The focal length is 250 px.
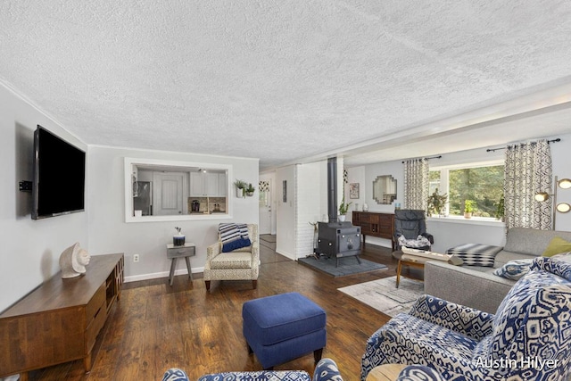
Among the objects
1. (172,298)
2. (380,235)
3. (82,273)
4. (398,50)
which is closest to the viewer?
(398,50)

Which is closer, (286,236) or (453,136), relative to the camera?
(453,136)

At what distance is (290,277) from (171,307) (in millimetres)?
1830

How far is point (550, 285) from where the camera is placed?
101 centimetres

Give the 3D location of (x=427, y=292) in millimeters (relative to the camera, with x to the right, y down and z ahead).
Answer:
(1382, 988, 2439)

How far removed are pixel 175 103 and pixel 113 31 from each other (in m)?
0.93

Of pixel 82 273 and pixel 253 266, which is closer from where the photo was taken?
pixel 82 273

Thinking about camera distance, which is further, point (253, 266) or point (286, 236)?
point (286, 236)

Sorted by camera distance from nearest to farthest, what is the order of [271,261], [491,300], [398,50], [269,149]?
[398,50]
[491,300]
[269,149]
[271,261]

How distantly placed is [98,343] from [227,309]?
3.99 feet

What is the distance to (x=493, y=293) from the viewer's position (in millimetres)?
1891

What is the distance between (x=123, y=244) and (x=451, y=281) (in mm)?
4354

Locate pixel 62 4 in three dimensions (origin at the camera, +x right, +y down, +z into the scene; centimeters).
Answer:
(-89, -74, 101)

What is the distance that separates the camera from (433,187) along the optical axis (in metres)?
5.77

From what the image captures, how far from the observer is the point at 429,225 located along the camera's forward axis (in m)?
5.65

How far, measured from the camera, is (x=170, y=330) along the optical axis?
8.20 feet

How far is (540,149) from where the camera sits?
3.87 m

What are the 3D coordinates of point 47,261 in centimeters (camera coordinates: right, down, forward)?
(-220, 66, 232)

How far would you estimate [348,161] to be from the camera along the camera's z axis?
6473 millimetres

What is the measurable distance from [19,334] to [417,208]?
6.28 meters

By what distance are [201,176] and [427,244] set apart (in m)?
5.02

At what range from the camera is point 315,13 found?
1068mm

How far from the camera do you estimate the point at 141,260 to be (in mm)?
4043
